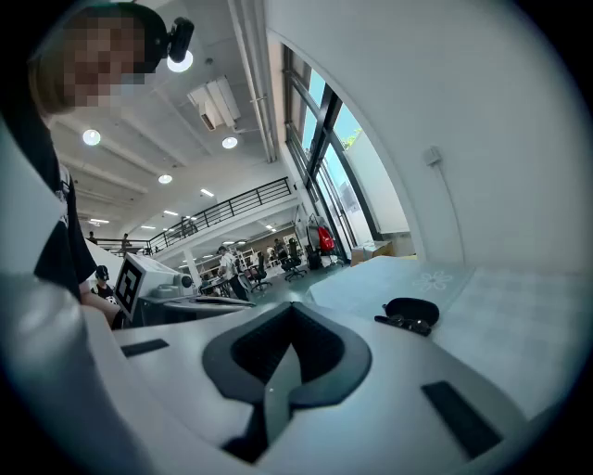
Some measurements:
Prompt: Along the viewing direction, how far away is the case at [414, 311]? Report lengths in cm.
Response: 29.5 centimeters

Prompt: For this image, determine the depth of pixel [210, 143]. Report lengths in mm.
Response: 3699 millimeters

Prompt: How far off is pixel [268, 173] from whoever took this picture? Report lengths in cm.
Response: 466.6 centimeters

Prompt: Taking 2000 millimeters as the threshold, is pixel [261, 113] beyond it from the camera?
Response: yes

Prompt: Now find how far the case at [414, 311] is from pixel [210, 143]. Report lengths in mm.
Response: 5588 millimeters

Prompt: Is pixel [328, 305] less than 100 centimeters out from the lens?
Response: yes

